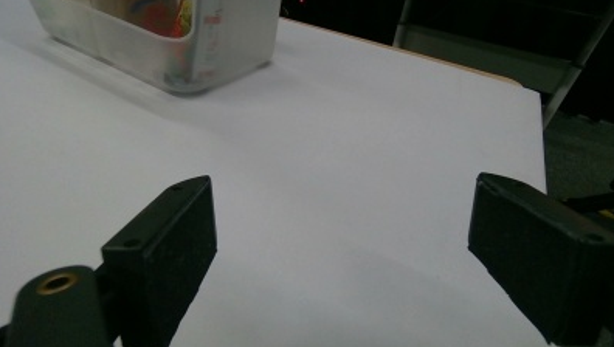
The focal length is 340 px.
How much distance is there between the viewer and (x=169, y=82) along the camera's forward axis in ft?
0.909

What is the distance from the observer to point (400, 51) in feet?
1.445

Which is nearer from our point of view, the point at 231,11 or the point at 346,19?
the point at 231,11

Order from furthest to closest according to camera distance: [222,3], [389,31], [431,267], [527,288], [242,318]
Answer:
[389,31]
[222,3]
[431,267]
[242,318]
[527,288]

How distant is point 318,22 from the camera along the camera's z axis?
6.909 ft

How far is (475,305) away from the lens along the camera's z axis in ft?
0.534

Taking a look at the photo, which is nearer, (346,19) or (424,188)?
(424,188)

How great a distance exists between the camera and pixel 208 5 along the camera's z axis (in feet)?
0.811

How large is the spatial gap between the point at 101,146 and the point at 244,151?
9.4cm

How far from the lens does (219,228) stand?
18.4 cm

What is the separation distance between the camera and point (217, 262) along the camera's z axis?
0.168 meters

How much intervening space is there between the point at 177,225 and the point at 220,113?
8.34 inches

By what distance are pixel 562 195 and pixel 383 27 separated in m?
1.346

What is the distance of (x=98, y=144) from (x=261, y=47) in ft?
0.569

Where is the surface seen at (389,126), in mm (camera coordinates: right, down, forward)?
(72, -41, 289)

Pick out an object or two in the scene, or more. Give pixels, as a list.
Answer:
- bin [172,36]

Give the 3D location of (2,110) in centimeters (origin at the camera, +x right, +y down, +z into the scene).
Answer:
(-22.1, -4.6, 24.7)

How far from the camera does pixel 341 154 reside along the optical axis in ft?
0.819
